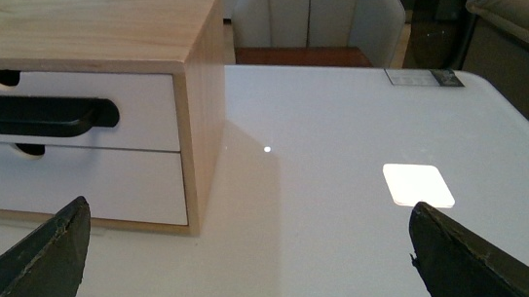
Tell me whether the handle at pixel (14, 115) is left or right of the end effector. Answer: left
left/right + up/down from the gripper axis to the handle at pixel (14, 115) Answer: left 18.9 centimeters; down 9.4 centimeters
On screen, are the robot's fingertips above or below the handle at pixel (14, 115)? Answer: below
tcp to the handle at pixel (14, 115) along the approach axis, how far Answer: about 22.5 centimeters
